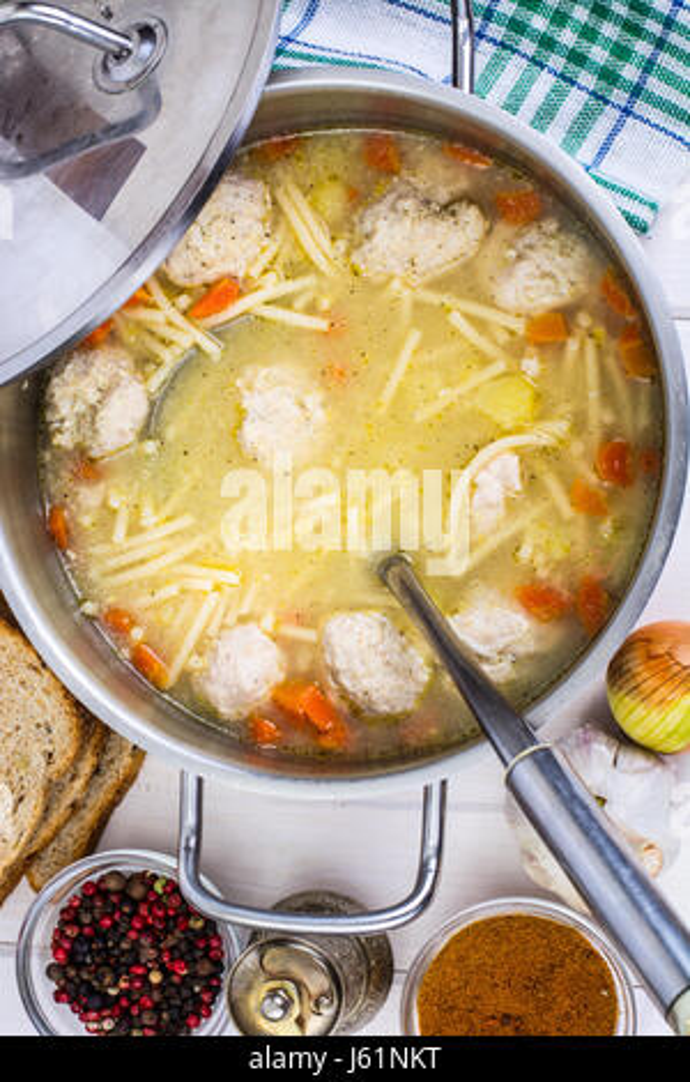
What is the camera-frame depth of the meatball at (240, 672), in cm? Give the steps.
Edge pixels: (209, 705), (273, 640)
Actual size across the view ~ 3.3 cm
Size in the image = sqrt((273 - 209)**2 + (705 - 640)**2) = 91 px
Focal length ~ 2190 px
Distance from the camera = focal length * actual size / size in the image = 2190 * 3.3 / 91 = 79.4 cm
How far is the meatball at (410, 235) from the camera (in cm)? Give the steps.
Edge pixels: (357, 233), (485, 233)
Actual size across the view ~ 4.6 cm
Size in the image = 485 - 357 = 128 px
Distance from the camera = focal length * actual size / size in the image = 2190 * 4.6 / 128 = 78.7 cm
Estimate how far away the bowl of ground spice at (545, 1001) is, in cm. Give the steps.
Edge pixels: (402, 992), (634, 992)
Actual size across the view ~ 8.9 cm
Size in the image = 634 - 402 = 232 px
Distance from the camera = focal length * actual size / size in the image = 2190 * 8.9 / 232 = 84.0 cm
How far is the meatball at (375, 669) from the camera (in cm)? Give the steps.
Edge pixels: (325, 665), (428, 666)
Actual size across the view ~ 3.7 cm
Size in the image = sqrt((428 - 325)**2 + (666 - 665)**2) = 103 px
Distance from the camera = focal length * actual size / size in the image = 2190 * 3.7 / 103 = 78.7 cm
